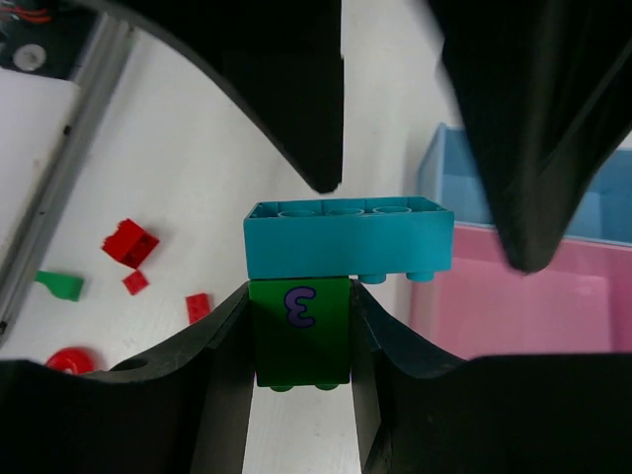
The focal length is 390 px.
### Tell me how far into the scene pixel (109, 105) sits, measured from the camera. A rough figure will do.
15 inches

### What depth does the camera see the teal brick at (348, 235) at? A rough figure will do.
5 inches

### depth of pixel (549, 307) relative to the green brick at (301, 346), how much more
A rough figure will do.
7 inches

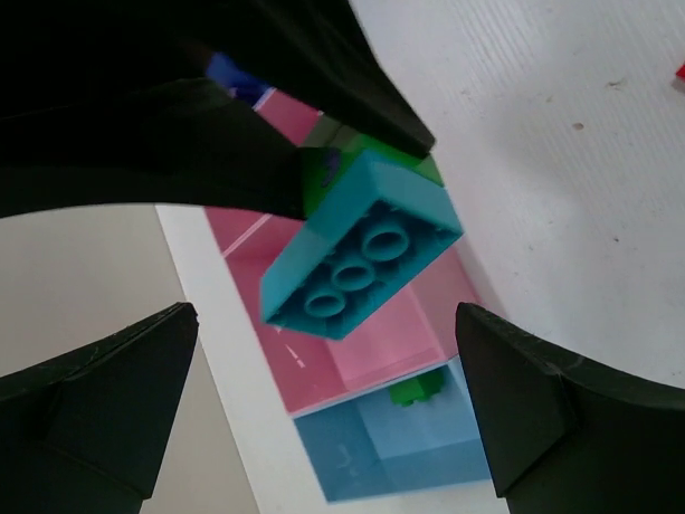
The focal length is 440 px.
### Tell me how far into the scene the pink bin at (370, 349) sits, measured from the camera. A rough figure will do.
15 inches

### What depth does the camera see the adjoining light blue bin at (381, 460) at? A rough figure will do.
15 inches

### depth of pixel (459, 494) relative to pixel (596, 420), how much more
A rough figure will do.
11 inches

